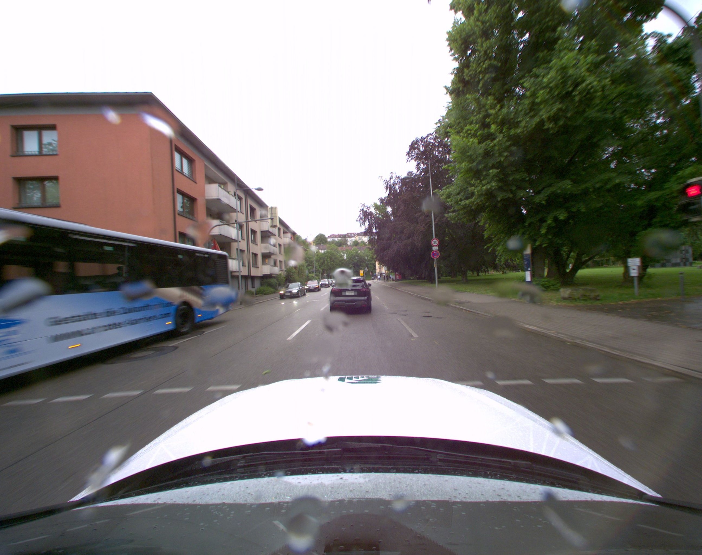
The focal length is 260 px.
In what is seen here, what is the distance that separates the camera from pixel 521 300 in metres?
12.1

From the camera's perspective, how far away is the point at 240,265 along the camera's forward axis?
24069 mm

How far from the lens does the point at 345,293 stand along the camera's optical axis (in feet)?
35.2

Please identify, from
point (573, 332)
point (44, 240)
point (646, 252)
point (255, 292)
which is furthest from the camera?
point (255, 292)

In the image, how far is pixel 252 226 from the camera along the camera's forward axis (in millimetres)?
30588

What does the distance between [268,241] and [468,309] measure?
1190 inches

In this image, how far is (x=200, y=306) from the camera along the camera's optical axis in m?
9.22

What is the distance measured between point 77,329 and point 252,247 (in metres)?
26.2

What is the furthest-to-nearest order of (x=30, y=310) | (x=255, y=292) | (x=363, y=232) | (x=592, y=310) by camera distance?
(x=363, y=232) → (x=255, y=292) → (x=592, y=310) → (x=30, y=310)

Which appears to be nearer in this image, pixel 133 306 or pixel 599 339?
pixel 599 339

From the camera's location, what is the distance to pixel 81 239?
5396mm

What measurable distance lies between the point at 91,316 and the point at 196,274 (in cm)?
507

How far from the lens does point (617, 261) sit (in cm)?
1397

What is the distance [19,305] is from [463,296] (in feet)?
56.3

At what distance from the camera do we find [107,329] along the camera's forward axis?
229 inches

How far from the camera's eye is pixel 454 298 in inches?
610

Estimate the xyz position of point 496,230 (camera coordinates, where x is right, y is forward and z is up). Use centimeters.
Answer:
(855, 1594, 272)

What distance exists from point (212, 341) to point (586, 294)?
13.3m

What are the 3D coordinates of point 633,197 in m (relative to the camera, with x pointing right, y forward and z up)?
(12.68, 11.99, 3.53)

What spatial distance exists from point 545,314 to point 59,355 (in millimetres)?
12463

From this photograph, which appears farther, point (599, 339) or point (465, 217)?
point (465, 217)

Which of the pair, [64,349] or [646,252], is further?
[646,252]

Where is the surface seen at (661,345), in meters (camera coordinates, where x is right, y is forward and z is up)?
(5.86, 5.04, -1.32)
